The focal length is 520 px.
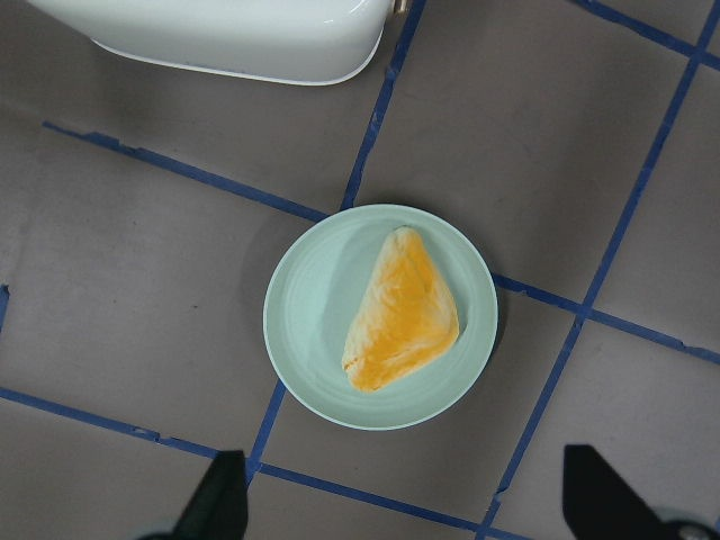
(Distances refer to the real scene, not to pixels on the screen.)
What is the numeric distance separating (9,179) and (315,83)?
260 millimetres

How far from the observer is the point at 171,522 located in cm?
49.2

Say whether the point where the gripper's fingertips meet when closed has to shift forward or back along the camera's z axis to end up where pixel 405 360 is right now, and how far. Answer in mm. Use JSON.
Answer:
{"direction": "forward", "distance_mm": 277}

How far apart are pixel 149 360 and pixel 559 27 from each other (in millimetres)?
448

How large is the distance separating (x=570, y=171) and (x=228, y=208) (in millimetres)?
295

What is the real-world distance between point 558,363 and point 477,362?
8.5cm

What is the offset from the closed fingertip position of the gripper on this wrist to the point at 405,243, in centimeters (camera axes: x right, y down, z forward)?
(2.4, -7.9, 26.7)

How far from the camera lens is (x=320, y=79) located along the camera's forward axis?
0.401 metres

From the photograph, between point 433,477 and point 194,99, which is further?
point 433,477

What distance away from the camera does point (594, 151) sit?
1.479ft

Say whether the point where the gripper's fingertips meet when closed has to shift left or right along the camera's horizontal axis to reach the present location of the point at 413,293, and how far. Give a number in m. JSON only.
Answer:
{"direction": "right", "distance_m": 0.029}

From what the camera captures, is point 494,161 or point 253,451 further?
point 253,451

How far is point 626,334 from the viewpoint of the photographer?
487mm

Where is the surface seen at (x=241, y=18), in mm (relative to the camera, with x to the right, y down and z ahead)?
(-61, -127, 264)

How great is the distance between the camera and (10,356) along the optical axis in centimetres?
45.0

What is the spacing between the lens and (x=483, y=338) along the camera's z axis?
1.509ft

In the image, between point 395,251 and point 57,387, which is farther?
point 57,387

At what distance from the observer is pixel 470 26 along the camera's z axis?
424 mm

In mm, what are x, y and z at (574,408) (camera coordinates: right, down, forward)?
(202, 132, 498)

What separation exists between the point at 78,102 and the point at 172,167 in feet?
0.285

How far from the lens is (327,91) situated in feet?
1.397

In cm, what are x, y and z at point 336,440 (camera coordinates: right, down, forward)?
(-2.4, 15.8, 48.6)

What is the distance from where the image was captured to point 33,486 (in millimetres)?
475

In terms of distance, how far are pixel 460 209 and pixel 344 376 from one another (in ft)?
0.587

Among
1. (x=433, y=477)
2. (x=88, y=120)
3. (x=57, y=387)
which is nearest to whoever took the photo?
(x=88, y=120)

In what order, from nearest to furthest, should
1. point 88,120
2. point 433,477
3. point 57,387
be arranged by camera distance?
point 88,120 < point 57,387 < point 433,477

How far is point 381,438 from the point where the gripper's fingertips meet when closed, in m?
0.344
